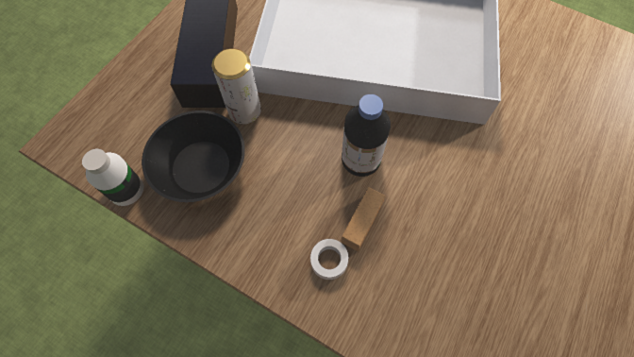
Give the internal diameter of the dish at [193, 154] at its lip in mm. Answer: about 138mm
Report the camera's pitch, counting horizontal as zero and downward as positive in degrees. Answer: about 68 deg
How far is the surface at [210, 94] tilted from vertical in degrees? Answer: about 0 deg
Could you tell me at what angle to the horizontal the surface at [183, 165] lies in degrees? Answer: about 0 deg
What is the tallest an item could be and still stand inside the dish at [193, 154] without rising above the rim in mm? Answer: about 45mm
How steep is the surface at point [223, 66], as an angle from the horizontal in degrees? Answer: about 0 deg
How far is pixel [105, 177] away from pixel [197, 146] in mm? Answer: about 149mm
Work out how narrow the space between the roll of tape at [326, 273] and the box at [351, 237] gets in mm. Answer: about 5mm
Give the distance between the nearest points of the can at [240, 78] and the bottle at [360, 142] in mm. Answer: about 148mm
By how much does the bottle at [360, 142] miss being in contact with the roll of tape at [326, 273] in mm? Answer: about 109mm
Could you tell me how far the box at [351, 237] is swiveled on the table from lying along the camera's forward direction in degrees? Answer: about 30 deg
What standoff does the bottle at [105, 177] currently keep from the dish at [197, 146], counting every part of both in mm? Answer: about 14mm
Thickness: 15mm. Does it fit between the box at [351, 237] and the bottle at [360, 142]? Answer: yes
